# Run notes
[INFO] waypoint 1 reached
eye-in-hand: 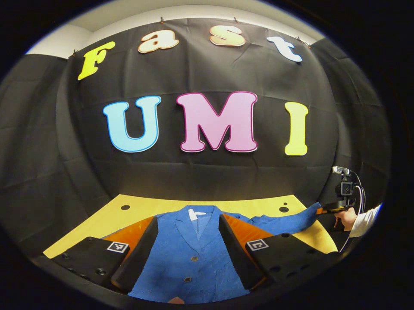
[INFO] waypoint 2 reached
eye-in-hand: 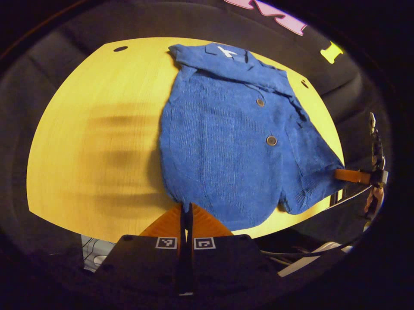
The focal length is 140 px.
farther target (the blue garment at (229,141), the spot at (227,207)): blue garment at (229,141)
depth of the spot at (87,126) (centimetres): 20.3
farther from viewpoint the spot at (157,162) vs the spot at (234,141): spot at (234,141)
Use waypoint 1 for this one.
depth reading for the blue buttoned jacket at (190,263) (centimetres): 31.4
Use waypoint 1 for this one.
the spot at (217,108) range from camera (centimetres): 57.5
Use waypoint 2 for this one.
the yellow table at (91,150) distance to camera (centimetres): 19.4
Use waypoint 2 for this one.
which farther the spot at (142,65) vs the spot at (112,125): spot at (142,65)
